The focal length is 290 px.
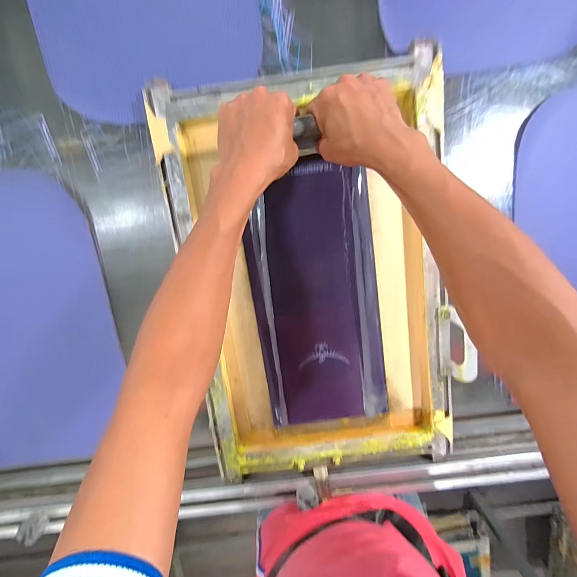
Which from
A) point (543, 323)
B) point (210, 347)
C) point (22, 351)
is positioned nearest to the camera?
point (543, 323)

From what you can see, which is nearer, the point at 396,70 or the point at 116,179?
the point at 396,70

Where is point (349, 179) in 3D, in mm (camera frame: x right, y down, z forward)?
(96, -173, 457)

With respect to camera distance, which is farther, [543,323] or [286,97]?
[286,97]

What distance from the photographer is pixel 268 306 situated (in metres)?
0.50

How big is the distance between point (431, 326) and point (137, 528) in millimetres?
453

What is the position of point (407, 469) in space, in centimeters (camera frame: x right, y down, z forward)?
(21.9, 33.3, 52.9)

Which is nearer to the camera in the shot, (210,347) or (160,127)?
(210,347)

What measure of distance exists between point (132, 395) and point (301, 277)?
31.2cm

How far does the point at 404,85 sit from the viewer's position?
40.8 centimetres

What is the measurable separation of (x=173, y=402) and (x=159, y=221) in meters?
0.32

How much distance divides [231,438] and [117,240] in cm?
39.4

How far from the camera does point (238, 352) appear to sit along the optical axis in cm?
51.3

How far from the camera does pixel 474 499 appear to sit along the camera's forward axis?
4.238 feet

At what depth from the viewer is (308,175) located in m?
0.46

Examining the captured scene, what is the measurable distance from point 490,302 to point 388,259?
0.802 ft

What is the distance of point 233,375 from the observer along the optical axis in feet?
1.70

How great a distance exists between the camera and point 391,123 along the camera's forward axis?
0.948 ft

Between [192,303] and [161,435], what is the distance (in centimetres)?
11.3

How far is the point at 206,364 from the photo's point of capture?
284mm

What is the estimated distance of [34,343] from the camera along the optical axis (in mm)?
554

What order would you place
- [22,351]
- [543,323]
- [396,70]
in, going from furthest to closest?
[22,351] → [396,70] → [543,323]

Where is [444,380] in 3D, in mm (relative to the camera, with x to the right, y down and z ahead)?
(269, 158, 495)
